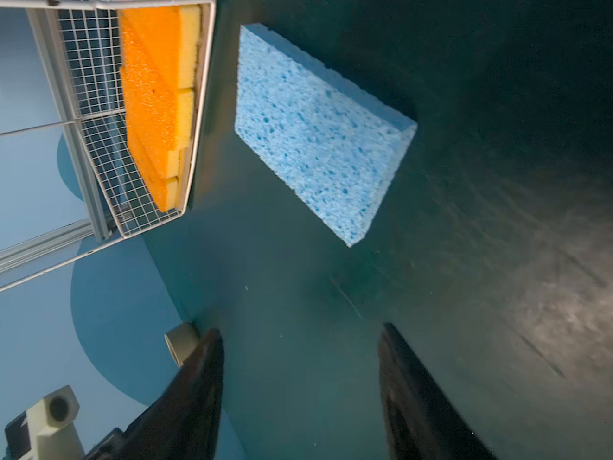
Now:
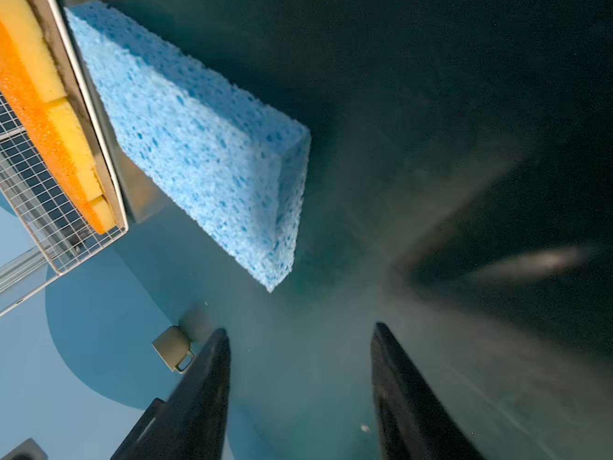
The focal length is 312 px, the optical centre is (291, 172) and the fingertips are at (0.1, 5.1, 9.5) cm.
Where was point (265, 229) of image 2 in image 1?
[367, 190]
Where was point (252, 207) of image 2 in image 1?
[362, 172]
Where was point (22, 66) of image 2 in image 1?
[177, 58]
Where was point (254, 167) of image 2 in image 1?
[377, 141]
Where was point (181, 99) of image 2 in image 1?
[330, 93]
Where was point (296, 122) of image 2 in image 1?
[408, 117]
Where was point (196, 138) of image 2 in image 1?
[330, 121]
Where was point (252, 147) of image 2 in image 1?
[381, 127]
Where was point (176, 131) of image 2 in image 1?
[311, 116]
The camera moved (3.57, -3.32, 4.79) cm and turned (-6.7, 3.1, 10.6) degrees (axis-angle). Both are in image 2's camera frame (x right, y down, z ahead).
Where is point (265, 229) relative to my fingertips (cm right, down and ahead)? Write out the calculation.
Match in image 1: (367, 190)
Lens distortion: small
Without the rotation = (367, 190) rotated by (6.7, -3.1, -10.6) degrees = (348, 141)
Parallax in y = 141 − 229 = -88 px
Pixels from centre = 141 − 172 = -31 px
Depth = (focal length × move down − pixels from centre × move ahead) ÷ parallax = (312 × (-3.32) − (-31) × 4.79) ÷ (-88) = (-1035.84 − (-148.49)) ÷ (-88) = -887.35 ÷ (-88) = 10.1 cm
Right of the camera ≈ -0.8 cm
Down from the camera ≈ 1.7 cm
Offset = (right, down, depth) − fingertips = (-0.8, 1.7, 10.1) − (0.1, 5.1, 9.5) = (-0.9, -3.4, 0.6) cm
Between the fingers? no
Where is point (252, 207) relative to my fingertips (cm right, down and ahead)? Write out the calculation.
Match in image 1: (362, 172)
Lens distortion: small
Without the rotation = (362, 172) rotated by (6.7, -3.1, -10.6) degrees = (341, 124)
Parallax in x = 341 − 252 = 89 px
Pixels from centre = 341 − 291 = 50 px
Depth = (focal length × move right − pixels from centre × move ahead) ÷ parallax = (312 × 3.57 − 50 × 4.79) ÷ 89 = (1113.84 − 239.5) ÷ 89 = 874.34 ÷ 89 = 9.8 cm
Right of the camera = (x − centre x) × depth ÷ focal length = (252 − 291) × 9.8 ÷ 312 = -1.2 cm
Down from the camera = (y − centre y) × depth ÷ focal length = (207 − 172) × 9.8 ÷ 312 = 1.1 cm
Offset = (right, down, depth) − fingertips = (-1.2, 1.1, 9.8) − (0.1, 5.1, 9.5) = (-1.3, -4.0, 0.3) cm
Between the fingers? no
